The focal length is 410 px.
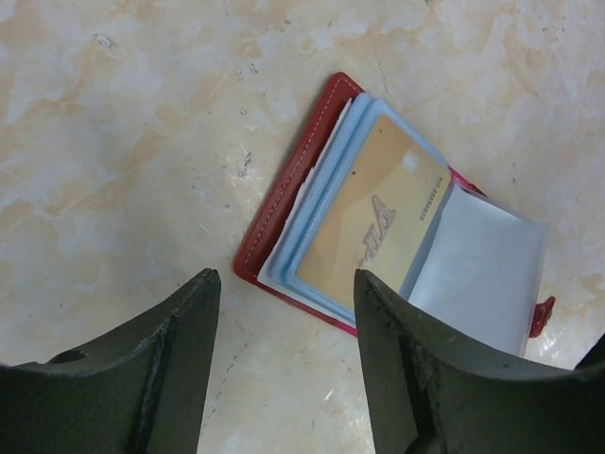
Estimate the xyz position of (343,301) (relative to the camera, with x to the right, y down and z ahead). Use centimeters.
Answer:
(1.8, 3.3, 18.4)

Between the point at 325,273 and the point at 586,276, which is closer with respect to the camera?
the point at 325,273

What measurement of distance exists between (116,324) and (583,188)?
0.311 m

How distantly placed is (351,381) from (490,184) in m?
0.140

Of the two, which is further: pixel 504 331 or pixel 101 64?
pixel 504 331

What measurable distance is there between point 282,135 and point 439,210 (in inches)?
3.53

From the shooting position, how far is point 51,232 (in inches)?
5.41

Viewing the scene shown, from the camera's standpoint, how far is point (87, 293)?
143mm

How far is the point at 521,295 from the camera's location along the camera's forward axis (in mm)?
224

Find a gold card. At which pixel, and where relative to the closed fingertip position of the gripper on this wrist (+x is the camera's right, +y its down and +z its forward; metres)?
(374, 225), offset (0.039, -0.020, 0.041)

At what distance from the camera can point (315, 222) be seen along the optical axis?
0.575ft

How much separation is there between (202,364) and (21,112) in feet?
0.339

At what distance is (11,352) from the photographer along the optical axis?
0.133m

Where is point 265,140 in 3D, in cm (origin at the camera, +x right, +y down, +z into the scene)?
(-1.6, -3.7, 17.5)

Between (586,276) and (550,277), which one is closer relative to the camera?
(550,277)

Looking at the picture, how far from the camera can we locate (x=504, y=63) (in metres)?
0.250

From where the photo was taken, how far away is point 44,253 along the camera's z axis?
0.137 meters

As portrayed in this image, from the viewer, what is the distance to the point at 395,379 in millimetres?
94
